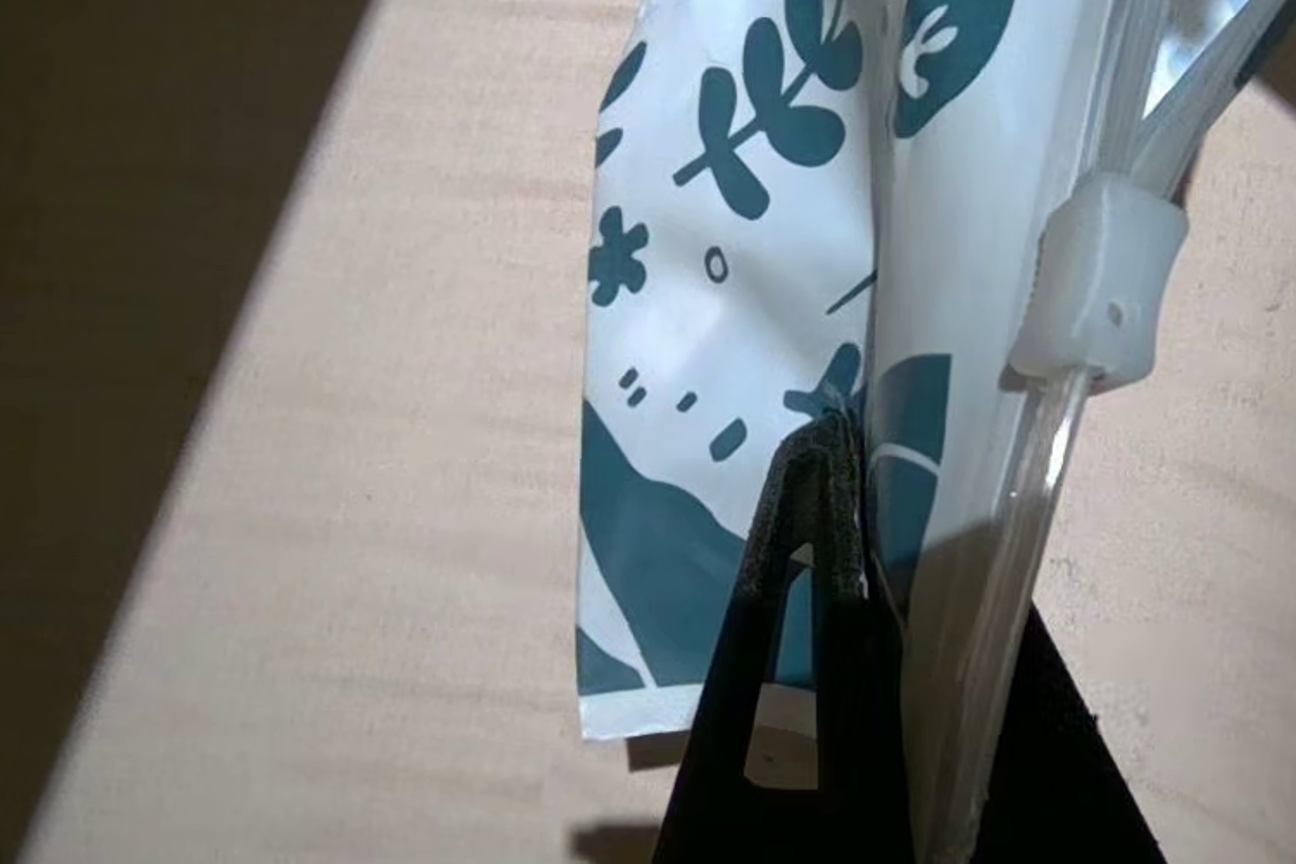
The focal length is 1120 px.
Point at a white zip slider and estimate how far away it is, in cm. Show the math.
Position in the image: (1112, 237)
Edge pixels: (1079, 369), (1130, 179)
Apparent size = √((1130 − 1079)² + (369 − 179)²) = 197 px
Actual size ≈ 1.3 cm
Depth = focal length × actual size / apparent size = 1120 × 1.3 / 197 = 7.4 cm
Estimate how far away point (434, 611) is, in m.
0.19
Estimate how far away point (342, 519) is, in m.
0.19
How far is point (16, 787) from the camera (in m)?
0.18
